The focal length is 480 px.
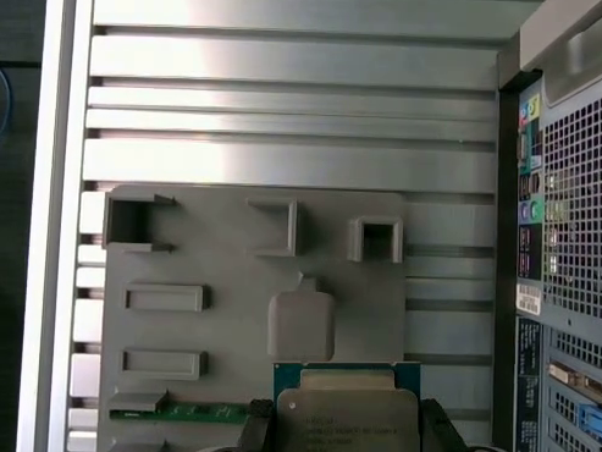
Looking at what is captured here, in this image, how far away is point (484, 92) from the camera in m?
0.36

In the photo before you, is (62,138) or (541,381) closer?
(541,381)

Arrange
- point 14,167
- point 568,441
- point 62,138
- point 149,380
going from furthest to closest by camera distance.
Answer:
point 14,167 → point 62,138 → point 149,380 → point 568,441

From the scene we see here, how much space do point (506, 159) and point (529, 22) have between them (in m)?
0.09

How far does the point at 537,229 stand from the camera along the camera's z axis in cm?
30.2

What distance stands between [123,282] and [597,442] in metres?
0.32

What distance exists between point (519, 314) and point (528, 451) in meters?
0.10

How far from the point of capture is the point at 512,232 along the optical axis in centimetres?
33.4

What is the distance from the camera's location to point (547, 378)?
1.052 feet

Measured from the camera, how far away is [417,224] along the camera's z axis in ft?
1.16

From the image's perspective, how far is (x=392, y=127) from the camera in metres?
0.36

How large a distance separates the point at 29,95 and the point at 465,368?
129.3 cm

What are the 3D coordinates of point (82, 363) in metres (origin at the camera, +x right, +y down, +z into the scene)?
(-0.160, 0.101, 0.365)

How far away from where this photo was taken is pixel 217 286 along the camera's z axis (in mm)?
354

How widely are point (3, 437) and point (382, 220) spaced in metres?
1.30

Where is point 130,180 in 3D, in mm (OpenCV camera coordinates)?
(-127, -34, 367)

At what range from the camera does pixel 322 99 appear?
1.185 ft

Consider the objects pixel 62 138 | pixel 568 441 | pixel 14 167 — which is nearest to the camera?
pixel 568 441

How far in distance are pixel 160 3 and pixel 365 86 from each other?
6.68 inches

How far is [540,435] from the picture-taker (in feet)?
1.08

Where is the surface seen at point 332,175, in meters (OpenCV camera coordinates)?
(0.024, -0.038, 0.358)

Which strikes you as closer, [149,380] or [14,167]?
[149,380]

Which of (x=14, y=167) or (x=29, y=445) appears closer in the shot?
(x=29, y=445)
